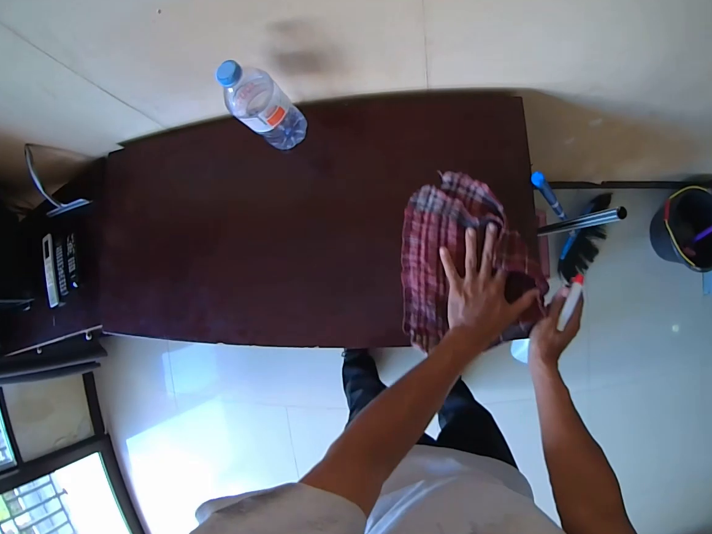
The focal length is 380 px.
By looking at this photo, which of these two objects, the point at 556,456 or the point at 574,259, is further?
the point at 574,259

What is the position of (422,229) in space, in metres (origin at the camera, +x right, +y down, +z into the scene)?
(0.100, -0.056, 0.561)

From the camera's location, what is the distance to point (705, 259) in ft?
3.07

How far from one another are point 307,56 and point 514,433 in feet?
2.73

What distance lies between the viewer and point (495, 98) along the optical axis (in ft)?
1.80

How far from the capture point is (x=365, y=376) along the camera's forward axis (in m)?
1.17

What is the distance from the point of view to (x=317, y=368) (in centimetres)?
227.8

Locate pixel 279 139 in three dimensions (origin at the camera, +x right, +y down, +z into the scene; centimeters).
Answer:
(-13.7, -21.1, 60.8)

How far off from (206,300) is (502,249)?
1.690ft

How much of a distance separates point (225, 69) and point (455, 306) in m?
0.45

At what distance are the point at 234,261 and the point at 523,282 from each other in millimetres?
485

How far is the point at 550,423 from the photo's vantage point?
42.1 cm

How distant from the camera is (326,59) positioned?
1.622 ft

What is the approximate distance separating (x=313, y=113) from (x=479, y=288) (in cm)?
40.6

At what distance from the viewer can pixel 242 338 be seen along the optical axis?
62.9 cm

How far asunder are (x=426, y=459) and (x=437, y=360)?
7.21 inches

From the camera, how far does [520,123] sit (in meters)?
0.54

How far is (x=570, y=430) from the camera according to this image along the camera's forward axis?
15.74 inches

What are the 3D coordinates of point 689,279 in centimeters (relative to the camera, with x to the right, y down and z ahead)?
(125.4, 7.6, 102.9)
